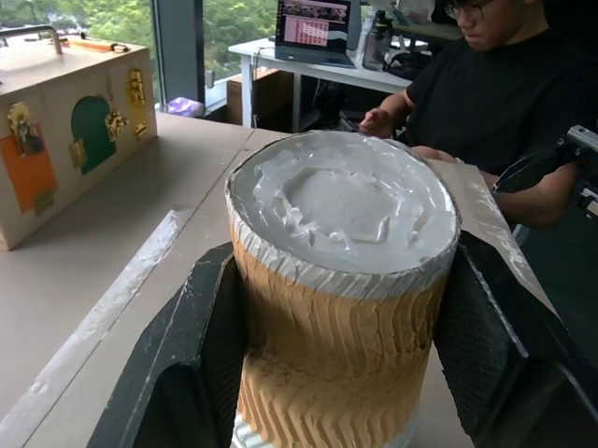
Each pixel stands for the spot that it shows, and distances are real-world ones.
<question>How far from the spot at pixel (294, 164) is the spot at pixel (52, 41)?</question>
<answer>It's about 469 mm.</answer>
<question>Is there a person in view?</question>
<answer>yes</answer>
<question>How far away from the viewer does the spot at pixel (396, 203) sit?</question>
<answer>I'd estimate 84 mm.</answer>
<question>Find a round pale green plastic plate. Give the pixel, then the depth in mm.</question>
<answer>I don't see a round pale green plastic plate.</answer>
